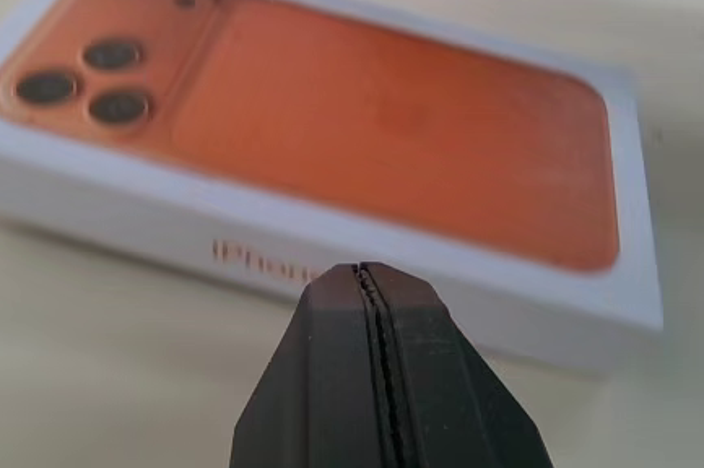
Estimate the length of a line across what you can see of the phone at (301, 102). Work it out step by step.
Real size ≈ 16.2 cm
Edge pixels: (31, 31), (612, 184)
Apparent size = √((612 - 31)² + (184 - 31)²) = 601 px
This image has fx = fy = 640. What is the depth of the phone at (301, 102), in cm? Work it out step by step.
Depth = focal length × real size / apparent size = 640 × 16.2 / 601 = 17.3 cm
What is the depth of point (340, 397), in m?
0.064
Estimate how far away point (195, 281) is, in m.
0.174
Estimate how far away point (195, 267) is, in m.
0.163
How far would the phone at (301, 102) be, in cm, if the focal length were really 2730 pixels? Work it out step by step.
Depth = focal length × real size / apparent size = 2730 × 16.2 / 601 = 73.6 cm
